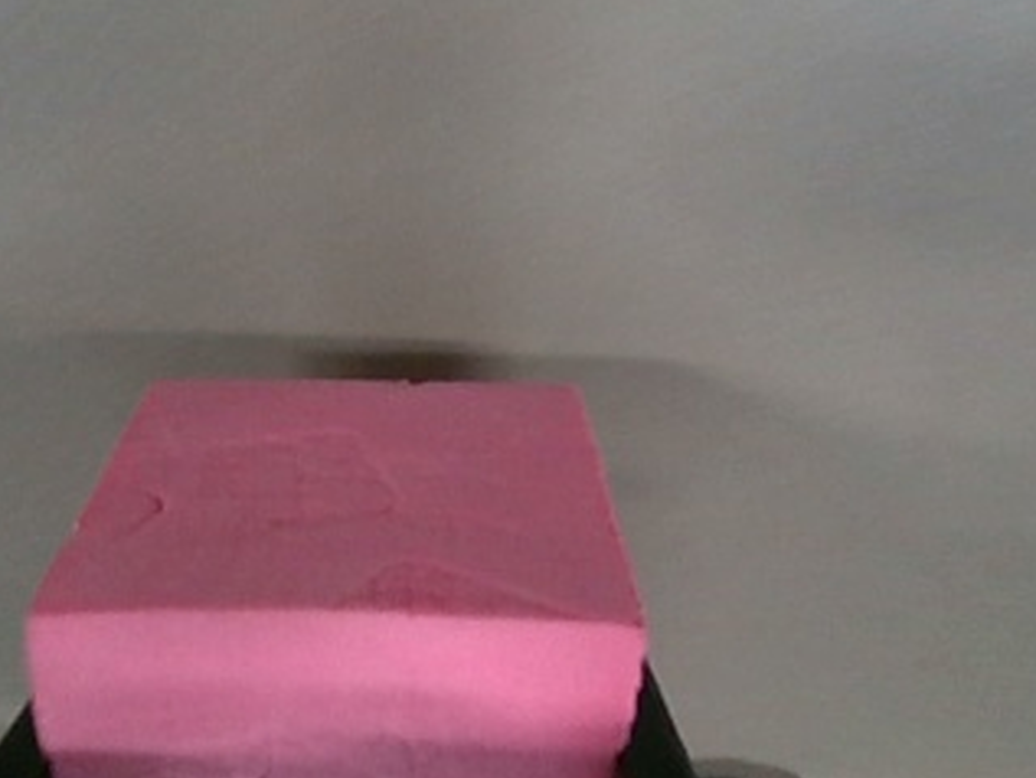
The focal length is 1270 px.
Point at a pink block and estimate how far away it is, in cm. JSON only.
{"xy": [338, 632], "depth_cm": 11.5}
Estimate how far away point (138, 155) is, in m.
0.20
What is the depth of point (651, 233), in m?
0.20
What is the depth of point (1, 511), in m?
0.20
